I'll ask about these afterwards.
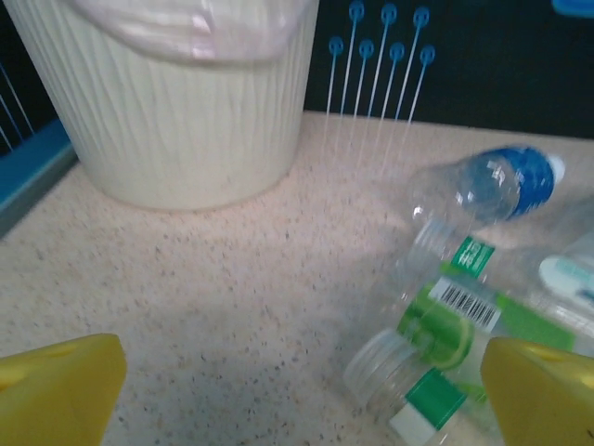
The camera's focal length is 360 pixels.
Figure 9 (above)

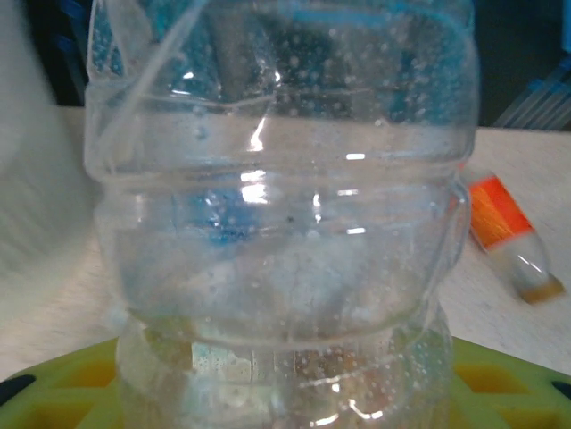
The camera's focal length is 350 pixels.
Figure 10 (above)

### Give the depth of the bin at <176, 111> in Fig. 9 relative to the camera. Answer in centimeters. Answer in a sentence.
The picture puts the bin at <176, 111> in Fig. 9 at a depth of 24.6 cm.

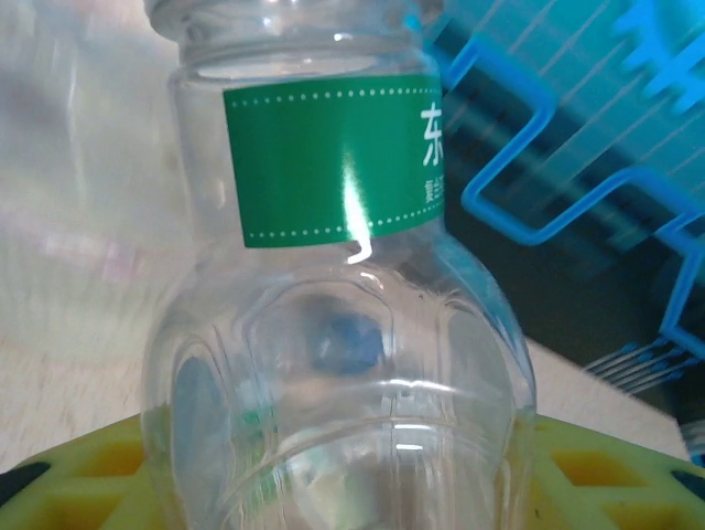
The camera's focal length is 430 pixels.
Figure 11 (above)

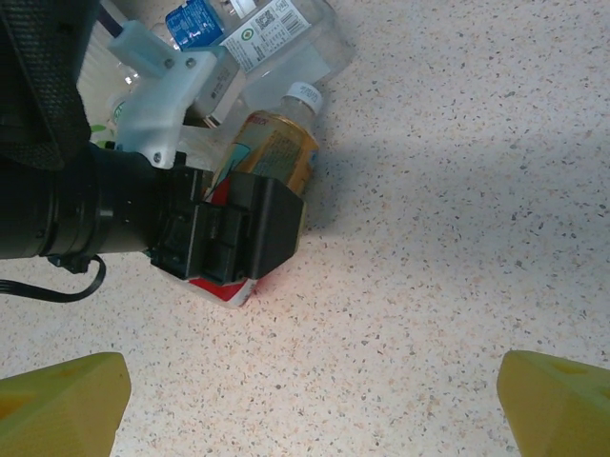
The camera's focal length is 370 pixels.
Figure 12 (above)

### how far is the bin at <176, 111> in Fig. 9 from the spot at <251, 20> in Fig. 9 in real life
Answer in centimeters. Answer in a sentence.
The bin at <176, 111> in Fig. 9 lies at a distance from the spot at <251, 20> in Fig. 9 of about 7.7 cm.

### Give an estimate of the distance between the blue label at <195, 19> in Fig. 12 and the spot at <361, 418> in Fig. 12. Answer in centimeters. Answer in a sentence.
Going straight from the blue label at <195, 19> in Fig. 12 to the spot at <361, 418> in Fig. 12 covers 38.3 cm.

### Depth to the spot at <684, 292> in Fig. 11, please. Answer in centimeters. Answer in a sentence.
Relative to the camera, the spot at <684, 292> in Fig. 11 sits at a depth of 56.3 cm.

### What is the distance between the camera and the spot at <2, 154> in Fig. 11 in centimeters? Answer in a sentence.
From the lens, the spot at <2, 154> in Fig. 11 is about 17.0 cm away.

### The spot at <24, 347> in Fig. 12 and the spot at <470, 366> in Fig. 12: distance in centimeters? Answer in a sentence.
In the real scene, the spot at <24, 347> in Fig. 12 and the spot at <470, 366> in Fig. 12 are separated by 43.3 cm, point to point.

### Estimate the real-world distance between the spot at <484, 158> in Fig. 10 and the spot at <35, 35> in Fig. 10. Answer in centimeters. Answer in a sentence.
In the real scene, the spot at <484, 158> in Fig. 10 and the spot at <35, 35> in Fig. 10 are separated by 59.5 cm, point to point.

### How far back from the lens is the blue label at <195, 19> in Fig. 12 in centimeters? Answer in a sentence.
The picture puts the blue label at <195, 19> in Fig. 12 at a depth of 36.7 cm.

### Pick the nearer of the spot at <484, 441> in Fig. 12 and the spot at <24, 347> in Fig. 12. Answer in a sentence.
In the depth comparison of the spot at <484, 441> in Fig. 12 and the spot at <24, 347> in Fig. 12, the closer one is the spot at <484, 441> in Fig. 12.

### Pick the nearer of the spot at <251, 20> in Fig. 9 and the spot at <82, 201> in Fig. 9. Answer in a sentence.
Depth-wise, of the spot at <251, 20> in Fig. 9 and the spot at <82, 201> in Fig. 9, the nearer is the spot at <251, 20> in Fig. 9.

